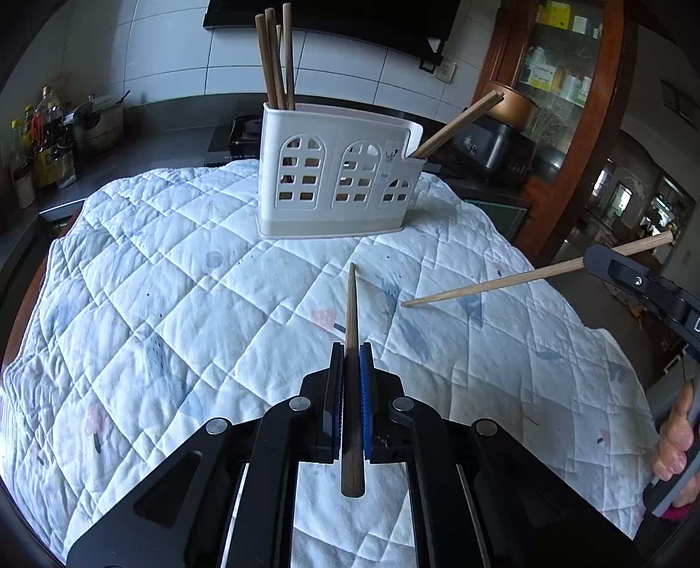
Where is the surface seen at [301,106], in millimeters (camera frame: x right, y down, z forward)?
(-57, -192, 245)

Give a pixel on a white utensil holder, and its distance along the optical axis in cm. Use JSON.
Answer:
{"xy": [341, 175], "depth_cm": 26.6}

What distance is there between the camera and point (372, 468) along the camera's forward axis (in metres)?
0.142

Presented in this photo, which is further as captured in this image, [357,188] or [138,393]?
[357,188]

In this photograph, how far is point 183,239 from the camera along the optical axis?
25.9 centimetres

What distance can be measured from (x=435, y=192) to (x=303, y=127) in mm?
370

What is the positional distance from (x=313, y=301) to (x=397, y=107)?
1.083 m

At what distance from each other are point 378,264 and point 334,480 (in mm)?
219

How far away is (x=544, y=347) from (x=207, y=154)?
729 mm

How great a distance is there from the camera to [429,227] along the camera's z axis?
390mm

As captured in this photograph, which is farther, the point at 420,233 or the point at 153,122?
the point at 153,122

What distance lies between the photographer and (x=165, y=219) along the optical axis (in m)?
0.278

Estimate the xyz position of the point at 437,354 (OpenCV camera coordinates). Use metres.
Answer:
(0.073, 0.062, 0.223)

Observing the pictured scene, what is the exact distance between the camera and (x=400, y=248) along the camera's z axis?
0.332 m

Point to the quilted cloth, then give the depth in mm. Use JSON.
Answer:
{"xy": [175, 306], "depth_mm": 196}

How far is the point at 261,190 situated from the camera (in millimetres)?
260

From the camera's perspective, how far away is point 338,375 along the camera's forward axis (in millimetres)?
98

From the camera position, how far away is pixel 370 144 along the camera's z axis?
249 millimetres

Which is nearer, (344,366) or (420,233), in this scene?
(344,366)

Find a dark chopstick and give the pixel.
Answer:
(351, 306)
